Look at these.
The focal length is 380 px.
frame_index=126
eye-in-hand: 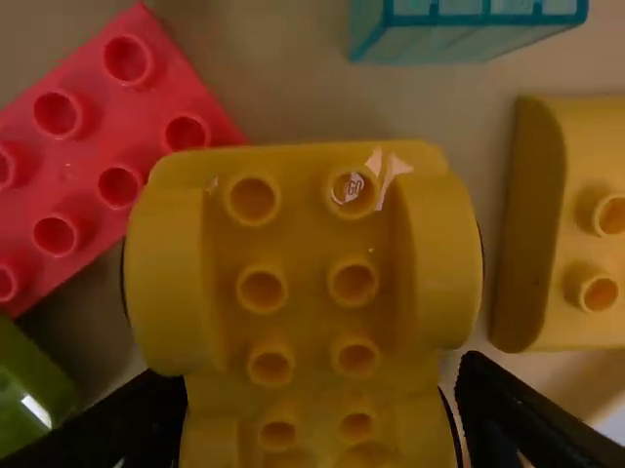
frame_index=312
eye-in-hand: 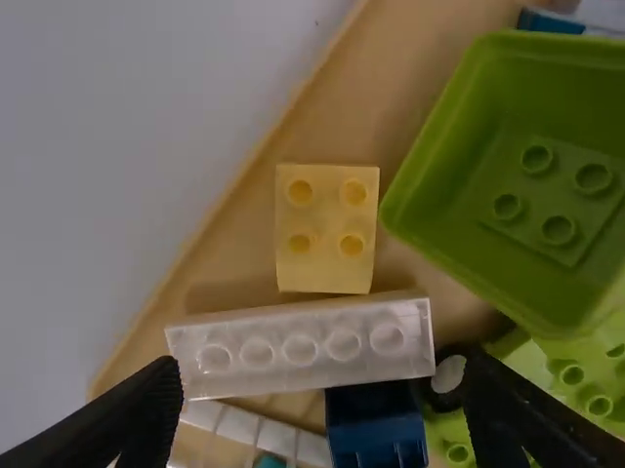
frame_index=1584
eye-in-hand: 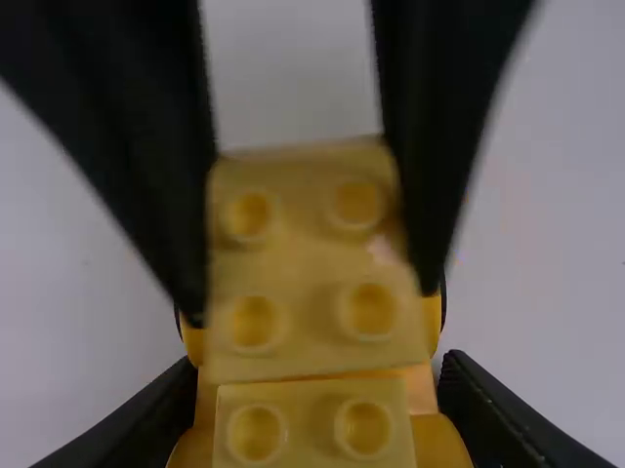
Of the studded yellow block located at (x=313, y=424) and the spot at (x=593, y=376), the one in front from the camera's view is the studded yellow block located at (x=313, y=424).
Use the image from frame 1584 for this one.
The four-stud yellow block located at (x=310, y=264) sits 2.3 in from the camera.
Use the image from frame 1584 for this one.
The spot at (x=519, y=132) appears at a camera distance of 5.4 in.
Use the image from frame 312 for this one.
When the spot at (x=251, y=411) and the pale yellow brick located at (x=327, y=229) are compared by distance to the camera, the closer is the pale yellow brick located at (x=327, y=229).
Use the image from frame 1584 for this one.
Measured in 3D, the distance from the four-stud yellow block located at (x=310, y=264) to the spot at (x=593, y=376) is 3.6 in.
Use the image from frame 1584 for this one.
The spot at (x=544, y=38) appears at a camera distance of 6.2 in.
